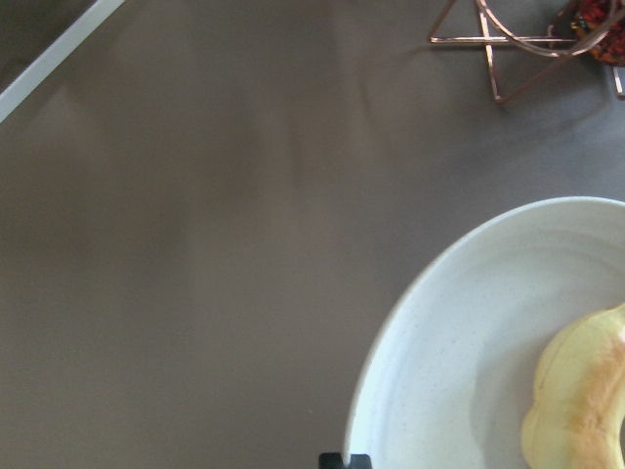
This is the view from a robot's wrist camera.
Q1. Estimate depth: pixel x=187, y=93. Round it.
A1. 26 cm

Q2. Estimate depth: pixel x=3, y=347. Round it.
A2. 22 cm

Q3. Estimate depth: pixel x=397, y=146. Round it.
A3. 27 cm

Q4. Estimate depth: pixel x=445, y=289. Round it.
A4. 18 cm

